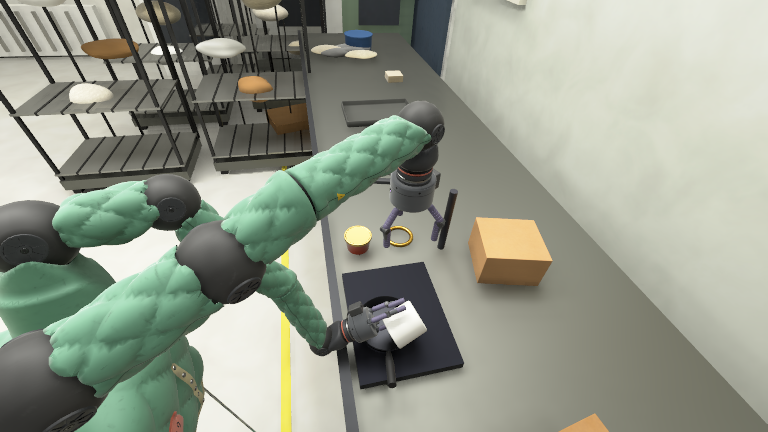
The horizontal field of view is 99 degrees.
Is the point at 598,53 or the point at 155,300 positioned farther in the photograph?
the point at 598,53

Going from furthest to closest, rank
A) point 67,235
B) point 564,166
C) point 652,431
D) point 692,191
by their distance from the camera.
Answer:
point 564,166 → point 692,191 → point 652,431 → point 67,235

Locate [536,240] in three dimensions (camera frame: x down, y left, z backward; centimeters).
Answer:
(8.6, -53.6, -116.3)

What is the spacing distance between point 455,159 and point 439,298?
2.983 feet

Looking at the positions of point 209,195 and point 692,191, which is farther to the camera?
point 209,195

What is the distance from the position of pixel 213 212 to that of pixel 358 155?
1.254 ft

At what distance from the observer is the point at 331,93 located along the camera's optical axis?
237.4 cm

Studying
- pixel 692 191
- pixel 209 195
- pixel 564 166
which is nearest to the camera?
pixel 692 191

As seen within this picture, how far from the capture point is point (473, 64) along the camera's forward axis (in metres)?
3.453

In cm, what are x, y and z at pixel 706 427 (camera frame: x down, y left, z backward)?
(55.8, -85.0, -87.3)

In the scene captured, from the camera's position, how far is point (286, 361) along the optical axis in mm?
1832

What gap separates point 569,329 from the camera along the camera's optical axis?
1.067 metres

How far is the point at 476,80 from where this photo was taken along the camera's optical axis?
343.1 centimetres

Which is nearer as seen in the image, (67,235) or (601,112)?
(67,235)

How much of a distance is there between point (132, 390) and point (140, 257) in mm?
2231

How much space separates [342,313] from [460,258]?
1.626 feet

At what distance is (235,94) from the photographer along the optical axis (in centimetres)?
271.4

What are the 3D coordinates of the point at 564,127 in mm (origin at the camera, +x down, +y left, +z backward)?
(-622, -1269, -2327)

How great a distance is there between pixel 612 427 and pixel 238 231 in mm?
1049

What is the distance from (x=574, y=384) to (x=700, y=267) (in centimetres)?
119.5

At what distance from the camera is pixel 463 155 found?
1.830 metres

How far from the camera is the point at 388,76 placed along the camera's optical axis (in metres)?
2.546

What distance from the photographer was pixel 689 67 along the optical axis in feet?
5.041
